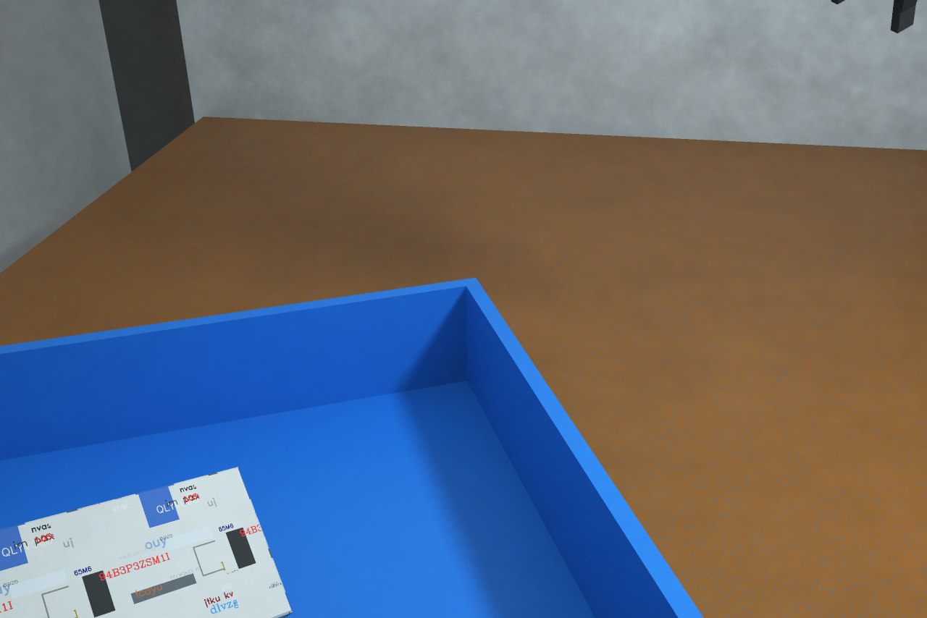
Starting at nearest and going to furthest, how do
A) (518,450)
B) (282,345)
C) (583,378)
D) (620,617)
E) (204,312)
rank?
(620,617)
(518,450)
(282,345)
(583,378)
(204,312)

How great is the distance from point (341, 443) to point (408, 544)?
0.098m

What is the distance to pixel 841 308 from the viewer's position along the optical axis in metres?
0.724

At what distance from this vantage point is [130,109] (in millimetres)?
2726

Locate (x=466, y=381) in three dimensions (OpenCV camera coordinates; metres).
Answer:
(0.002, 0.049, 0.636)

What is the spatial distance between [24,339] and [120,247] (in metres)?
0.158

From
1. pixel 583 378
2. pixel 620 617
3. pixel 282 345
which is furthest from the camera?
pixel 583 378

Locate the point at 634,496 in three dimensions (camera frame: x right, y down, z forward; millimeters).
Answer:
(97, 106, 538)

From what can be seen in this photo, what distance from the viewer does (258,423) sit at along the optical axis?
1.956 feet

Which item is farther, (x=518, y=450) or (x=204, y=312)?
(x=204, y=312)

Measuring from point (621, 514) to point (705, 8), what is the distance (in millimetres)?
731

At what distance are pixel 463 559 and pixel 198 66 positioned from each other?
2.678 feet

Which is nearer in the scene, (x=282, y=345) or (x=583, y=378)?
(x=282, y=345)

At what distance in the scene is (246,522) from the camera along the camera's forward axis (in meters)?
0.387

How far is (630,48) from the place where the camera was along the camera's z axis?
102.7 centimetres

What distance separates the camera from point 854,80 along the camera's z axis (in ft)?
3.296

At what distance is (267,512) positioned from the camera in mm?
524

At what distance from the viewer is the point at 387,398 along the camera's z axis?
0.619 meters

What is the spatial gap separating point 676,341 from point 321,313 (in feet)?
0.863

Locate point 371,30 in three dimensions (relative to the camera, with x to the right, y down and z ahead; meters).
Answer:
(-0.104, -0.314, 1.064)

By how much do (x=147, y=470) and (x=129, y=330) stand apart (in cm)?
8.3

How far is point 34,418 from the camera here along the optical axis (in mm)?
559
